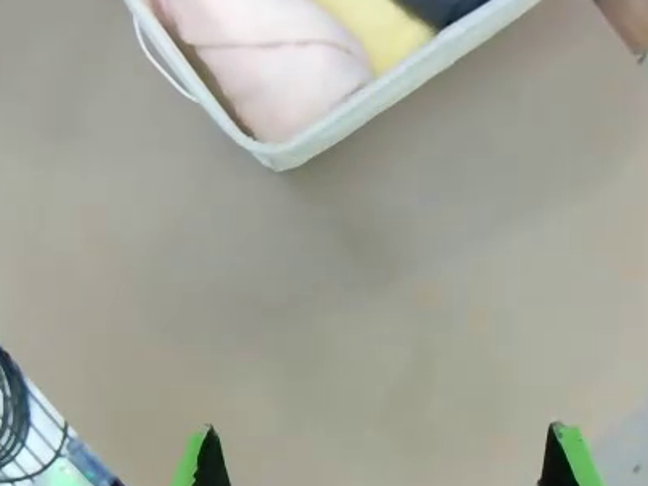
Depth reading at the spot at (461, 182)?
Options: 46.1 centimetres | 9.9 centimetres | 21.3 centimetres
46.1 centimetres
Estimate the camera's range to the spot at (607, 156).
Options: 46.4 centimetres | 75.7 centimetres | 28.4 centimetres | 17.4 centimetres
46.4 centimetres
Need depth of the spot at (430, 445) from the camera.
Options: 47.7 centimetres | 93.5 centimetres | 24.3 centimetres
47.7 centimetres
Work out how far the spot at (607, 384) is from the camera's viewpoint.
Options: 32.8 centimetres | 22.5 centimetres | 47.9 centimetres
47.9 centimetres
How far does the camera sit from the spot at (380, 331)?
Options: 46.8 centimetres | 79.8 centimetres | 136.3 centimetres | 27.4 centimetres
46.8 centimetres
